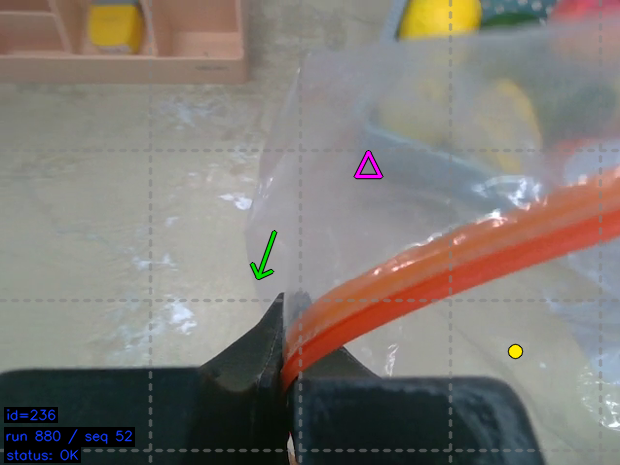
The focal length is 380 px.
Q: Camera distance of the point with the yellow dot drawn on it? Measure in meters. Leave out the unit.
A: 0.367
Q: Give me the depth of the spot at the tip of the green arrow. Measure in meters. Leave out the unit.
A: 0.361
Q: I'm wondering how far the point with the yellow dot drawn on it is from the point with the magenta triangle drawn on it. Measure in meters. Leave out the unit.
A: 0.237
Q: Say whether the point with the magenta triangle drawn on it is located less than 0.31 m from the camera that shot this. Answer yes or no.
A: no
